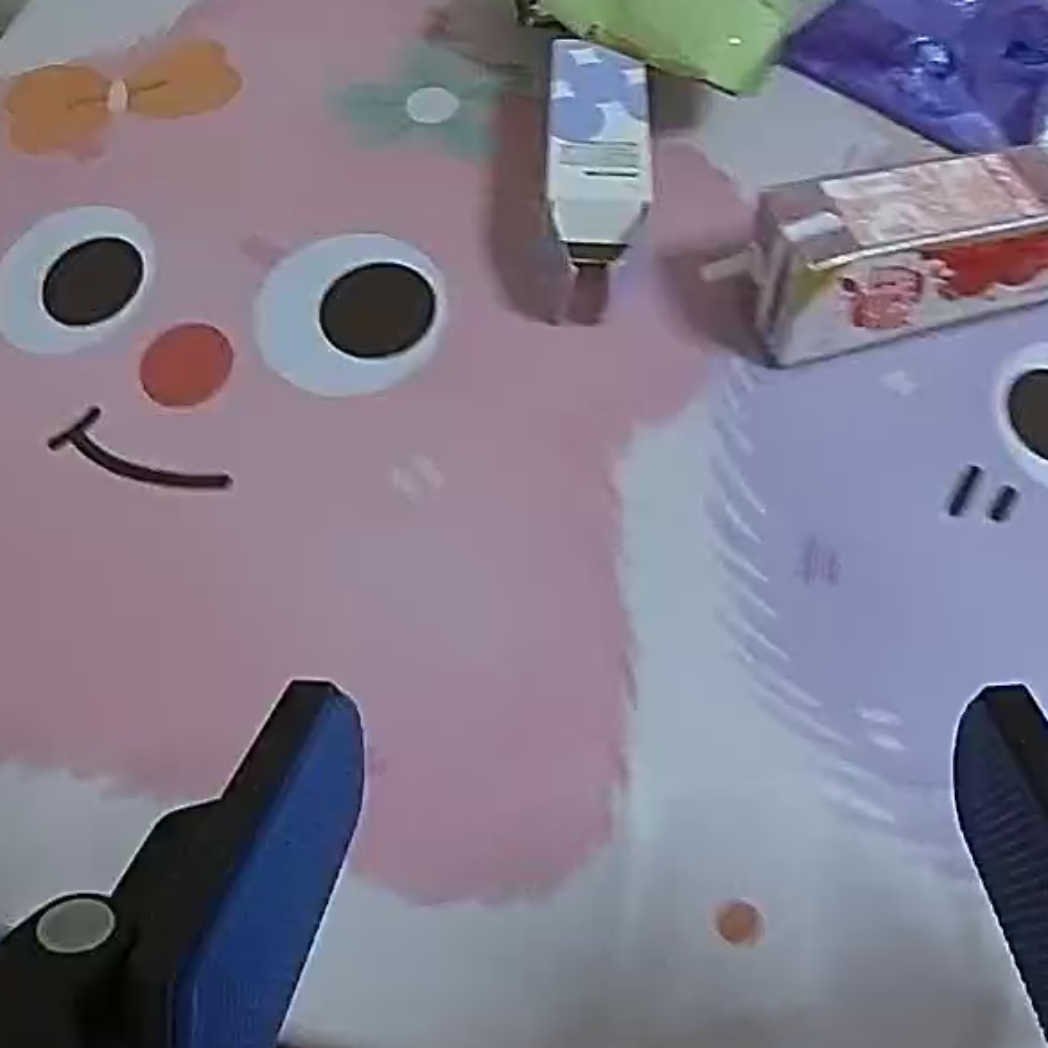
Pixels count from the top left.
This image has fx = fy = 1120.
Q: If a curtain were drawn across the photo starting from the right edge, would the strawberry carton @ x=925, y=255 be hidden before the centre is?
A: yes
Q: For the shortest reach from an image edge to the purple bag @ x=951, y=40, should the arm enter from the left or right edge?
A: right
